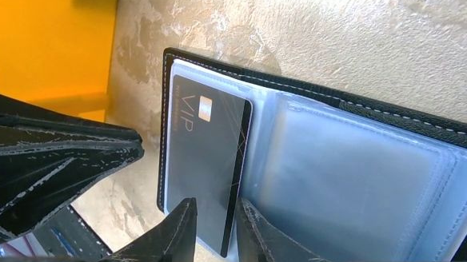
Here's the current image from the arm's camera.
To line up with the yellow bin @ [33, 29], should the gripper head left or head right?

Left.

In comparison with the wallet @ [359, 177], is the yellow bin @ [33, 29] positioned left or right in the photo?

Left.

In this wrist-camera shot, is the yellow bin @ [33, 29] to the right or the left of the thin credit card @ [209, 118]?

Left.

